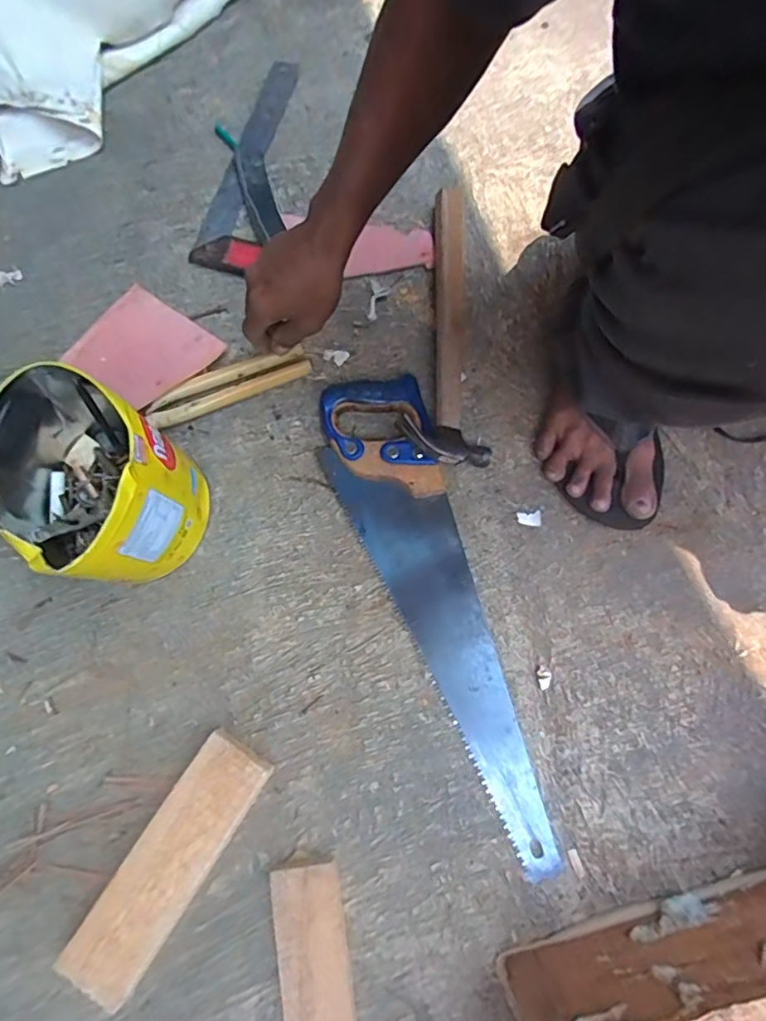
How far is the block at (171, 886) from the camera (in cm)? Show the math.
Edge pixels: (247, 749), (83, 994)
Physical span parallel to the image plane ≈ 25.6 cm
Span in the image = √((247 - 83)² + (994 - 749)²) = 295 px
Focal length ≈ 570 px
Distance from the camera = focal length × physical span / span in the image = 570 × 25.6 / 295 = 49.5 cm
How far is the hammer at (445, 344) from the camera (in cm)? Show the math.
Edge pixels: (443, 188), (475, 467)
Physical span parallel to the image plane ≈ 30.6 cm
Span in the image = √((475 - 443)² + (467 - 188)²) = 281 px
Distance from the camera = focal length × physical span / span in the image = 570 × 30.6 / 281 = 62.1 cm
